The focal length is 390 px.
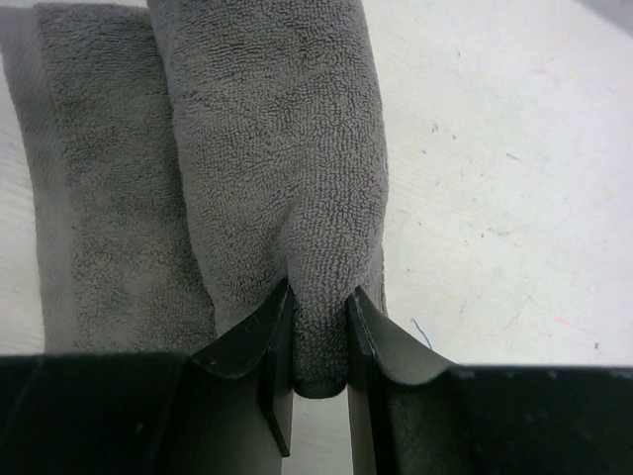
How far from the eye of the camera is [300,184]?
139mm

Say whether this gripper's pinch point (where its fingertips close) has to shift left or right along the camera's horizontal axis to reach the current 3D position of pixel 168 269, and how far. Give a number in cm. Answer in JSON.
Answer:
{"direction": "left", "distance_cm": 7.3}

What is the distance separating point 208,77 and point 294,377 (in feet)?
0.386

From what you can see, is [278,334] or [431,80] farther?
[431,80]

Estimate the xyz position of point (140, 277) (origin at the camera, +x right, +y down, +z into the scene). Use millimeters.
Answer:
(-86, 16, 182)

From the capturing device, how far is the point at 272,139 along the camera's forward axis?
146 millimetres

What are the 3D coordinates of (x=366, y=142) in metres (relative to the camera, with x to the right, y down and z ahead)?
(0.015, -0.037, 0.142)

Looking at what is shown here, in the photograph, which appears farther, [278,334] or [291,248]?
[291,248]

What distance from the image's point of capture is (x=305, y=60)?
14.7 centimetres

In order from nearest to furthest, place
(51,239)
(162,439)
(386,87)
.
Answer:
(162,439)
(51,239)
(386,87)

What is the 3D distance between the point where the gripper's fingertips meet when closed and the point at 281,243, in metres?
0.026

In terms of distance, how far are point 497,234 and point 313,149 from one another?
167mm

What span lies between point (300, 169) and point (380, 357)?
3.24 inches

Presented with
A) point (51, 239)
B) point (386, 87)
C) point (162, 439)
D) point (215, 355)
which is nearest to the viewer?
point (162, 439)

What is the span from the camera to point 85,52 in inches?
7.43

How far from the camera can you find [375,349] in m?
0.083

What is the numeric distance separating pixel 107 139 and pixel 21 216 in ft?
0.171

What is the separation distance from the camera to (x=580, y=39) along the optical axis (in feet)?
1.037

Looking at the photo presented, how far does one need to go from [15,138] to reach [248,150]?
124 mm

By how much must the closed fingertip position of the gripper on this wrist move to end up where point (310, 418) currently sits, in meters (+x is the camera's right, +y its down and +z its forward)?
(-0.006, 0.072, 0.050)

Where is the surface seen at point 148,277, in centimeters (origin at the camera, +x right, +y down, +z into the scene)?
(-8.3, 1.6, 18.3)

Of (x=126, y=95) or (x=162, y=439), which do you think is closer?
(x=162, y=439)

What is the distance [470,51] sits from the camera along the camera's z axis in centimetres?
27.8

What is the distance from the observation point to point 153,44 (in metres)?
0.194

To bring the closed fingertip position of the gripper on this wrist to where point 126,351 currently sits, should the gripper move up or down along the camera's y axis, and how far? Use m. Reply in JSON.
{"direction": "down", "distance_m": 0.031}

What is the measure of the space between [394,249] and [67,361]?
0.678 ft

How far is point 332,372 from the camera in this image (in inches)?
4.86
